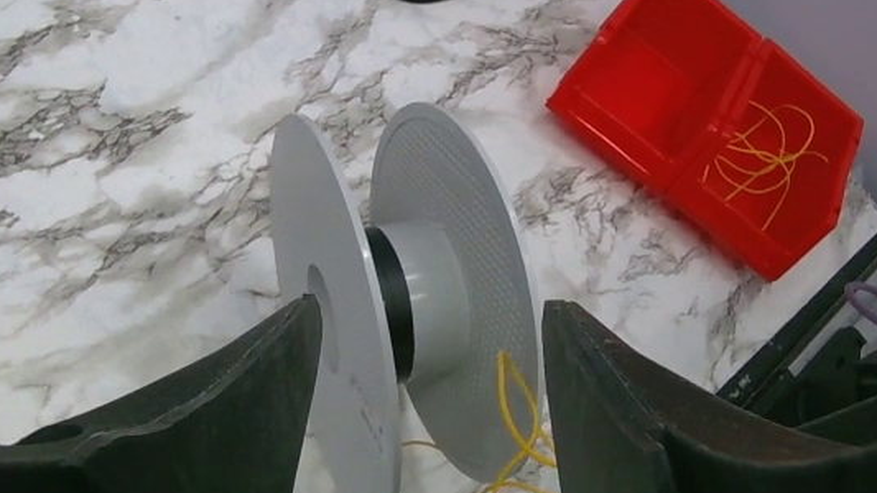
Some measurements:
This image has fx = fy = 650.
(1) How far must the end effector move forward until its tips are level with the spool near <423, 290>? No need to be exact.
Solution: Something like 7 centimeters.
